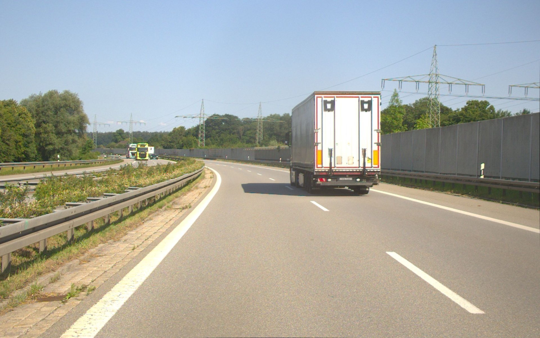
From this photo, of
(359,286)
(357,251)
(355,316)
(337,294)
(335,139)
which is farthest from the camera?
(335,139)

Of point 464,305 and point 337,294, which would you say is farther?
point 337,294

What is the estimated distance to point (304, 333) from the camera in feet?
27.9

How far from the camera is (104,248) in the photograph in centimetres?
1593

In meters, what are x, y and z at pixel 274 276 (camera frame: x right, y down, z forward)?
(0.08, 1.43, 12.48)

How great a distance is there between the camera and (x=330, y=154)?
3563 cm

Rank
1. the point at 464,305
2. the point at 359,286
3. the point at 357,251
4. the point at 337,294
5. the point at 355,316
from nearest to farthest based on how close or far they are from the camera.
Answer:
1. the point at 355,316
2. the point at 464,305
3. the point at 337,294
4. the point at 359,286
5. the point at 357,251

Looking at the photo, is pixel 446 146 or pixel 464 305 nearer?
pixel 464 305

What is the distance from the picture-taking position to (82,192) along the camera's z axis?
17091 millimetres

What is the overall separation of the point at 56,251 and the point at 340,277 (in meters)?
4.11

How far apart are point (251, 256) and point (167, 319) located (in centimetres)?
583

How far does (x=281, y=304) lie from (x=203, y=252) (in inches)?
220

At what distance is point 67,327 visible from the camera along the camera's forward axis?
8.71 metres

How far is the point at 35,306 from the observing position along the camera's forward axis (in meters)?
10.2

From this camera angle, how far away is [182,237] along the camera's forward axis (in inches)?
724

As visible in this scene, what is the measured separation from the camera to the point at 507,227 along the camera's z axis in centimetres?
2144

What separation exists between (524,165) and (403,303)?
29542mm

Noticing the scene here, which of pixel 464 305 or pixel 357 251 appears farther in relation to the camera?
pixel 357 251

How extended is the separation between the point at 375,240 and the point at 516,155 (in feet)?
77.3

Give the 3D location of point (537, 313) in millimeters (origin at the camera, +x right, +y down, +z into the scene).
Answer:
(2720, 1481, 9756)

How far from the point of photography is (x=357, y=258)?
48.3 ft

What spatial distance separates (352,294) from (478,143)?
1440 inches

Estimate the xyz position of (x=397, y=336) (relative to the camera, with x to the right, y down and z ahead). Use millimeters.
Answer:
(1118, 1470, 8355)
